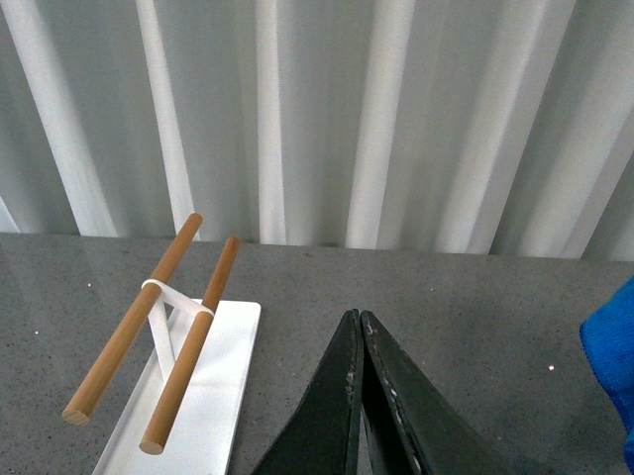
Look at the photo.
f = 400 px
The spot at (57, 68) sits 50.3 centimetres from the camera.
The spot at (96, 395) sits 24.3 centimetres from the camera.
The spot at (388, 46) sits 49.4 centimetres from the camera.
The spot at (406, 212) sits 66.3 centimetres from the camera.
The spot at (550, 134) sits 58.4 centimetres from the camera.
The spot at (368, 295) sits 55.8 centimetres from the camera.
